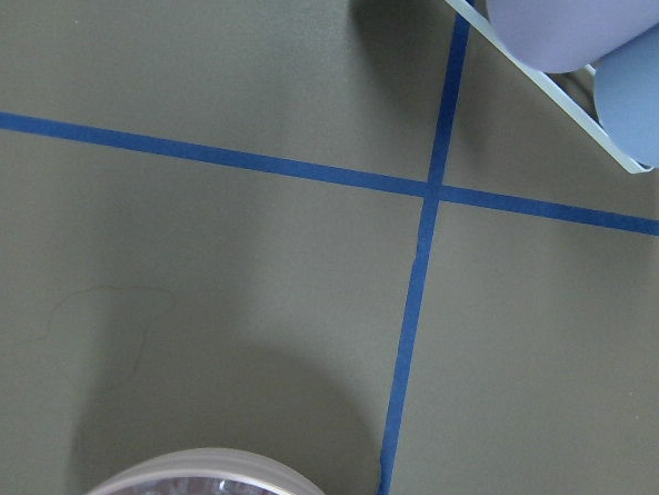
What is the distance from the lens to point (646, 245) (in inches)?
13.36

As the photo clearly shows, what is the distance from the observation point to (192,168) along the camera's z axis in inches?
12.77

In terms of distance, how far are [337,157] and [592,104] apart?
16.5 centimetres

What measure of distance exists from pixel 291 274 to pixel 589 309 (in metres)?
0.20

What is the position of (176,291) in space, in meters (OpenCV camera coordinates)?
(-0.098, 0.028, 0.329)

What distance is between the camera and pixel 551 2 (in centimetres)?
23.0

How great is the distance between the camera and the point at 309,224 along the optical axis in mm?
330

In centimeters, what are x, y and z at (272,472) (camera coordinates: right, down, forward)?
(-2.9, 11.6, 26.5)

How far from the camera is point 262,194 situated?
1.073 feet

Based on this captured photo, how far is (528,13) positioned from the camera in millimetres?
243

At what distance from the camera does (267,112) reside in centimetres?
32.4

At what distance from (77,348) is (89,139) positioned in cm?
13.3

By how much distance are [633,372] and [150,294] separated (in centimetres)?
32.4

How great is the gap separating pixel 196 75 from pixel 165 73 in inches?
0.75

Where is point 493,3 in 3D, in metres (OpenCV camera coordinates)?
(0.083, -0.123, 0.260)

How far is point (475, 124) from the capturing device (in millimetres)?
330

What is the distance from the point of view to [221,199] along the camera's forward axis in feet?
1.07

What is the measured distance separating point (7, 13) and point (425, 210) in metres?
0.29
